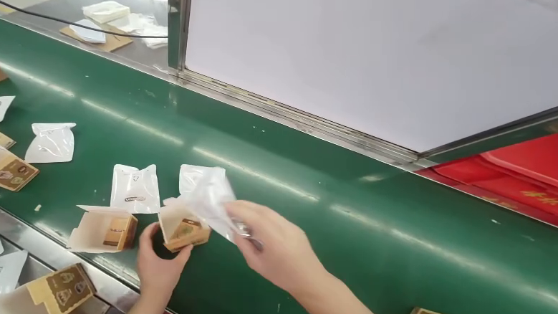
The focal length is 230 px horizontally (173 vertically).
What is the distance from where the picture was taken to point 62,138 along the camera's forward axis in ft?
1.329

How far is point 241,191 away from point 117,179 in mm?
288

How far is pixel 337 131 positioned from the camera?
0.760 m

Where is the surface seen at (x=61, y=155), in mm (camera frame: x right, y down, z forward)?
(-484, 3, 390)

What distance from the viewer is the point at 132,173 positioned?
0.435 meters

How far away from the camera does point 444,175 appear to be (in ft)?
2.767

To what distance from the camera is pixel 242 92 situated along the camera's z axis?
716 mm

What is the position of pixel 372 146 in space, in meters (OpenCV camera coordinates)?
(0.240, -0.044, 0.777)

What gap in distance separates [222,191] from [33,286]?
297 millimetres

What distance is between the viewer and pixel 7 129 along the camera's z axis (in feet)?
1.235

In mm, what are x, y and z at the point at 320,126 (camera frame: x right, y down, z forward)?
(112, -118, 750)

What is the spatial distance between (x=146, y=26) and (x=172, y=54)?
397mm

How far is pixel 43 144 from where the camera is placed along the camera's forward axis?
1.252 feet

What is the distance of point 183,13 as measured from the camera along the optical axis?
0.463 meters

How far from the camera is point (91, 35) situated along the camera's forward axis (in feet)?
1.856
